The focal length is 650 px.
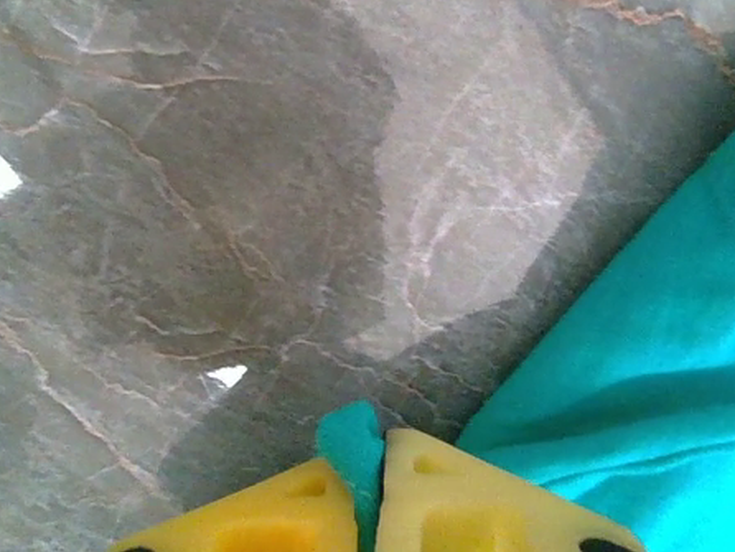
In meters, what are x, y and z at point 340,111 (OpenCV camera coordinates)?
(-0.004, -0.025, 0.096)

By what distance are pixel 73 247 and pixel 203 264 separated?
0.063 ft

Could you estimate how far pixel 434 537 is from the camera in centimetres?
7.3

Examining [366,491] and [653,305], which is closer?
[366,491]

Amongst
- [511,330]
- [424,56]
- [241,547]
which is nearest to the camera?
[241,547]

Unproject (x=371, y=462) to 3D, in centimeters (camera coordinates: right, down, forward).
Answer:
(0.0, 2.4, 8.5)

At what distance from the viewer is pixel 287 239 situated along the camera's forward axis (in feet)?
0.337

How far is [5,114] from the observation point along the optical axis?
0.087 m

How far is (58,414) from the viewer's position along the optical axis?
107mm

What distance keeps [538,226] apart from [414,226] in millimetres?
22

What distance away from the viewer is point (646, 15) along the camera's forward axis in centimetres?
10.0

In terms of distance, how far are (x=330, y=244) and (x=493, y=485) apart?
1.77 inches

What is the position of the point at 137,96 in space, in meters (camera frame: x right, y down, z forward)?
(-0.032, -0.025, 0.089)

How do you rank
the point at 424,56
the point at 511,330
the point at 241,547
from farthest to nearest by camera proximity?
the point at 511,330
the point at 424,56
the point at 241,547

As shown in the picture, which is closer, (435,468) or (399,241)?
(435,468)

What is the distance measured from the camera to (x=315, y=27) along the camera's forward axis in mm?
90

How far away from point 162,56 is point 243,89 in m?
0.012

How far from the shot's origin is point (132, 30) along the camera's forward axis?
0.086m

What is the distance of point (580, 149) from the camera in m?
0.107

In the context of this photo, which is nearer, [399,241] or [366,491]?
[366,491]

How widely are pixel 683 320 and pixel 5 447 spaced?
0.112m

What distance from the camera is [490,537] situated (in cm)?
7.4
